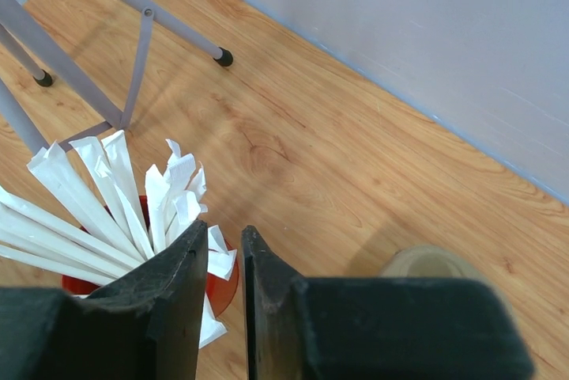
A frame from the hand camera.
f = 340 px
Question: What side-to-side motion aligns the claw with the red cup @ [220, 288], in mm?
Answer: left by 12mm

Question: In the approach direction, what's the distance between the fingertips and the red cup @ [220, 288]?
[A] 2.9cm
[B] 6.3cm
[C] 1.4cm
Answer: B

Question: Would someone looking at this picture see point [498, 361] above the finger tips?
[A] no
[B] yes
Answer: A

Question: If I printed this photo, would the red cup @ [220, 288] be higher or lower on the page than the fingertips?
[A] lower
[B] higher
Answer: A

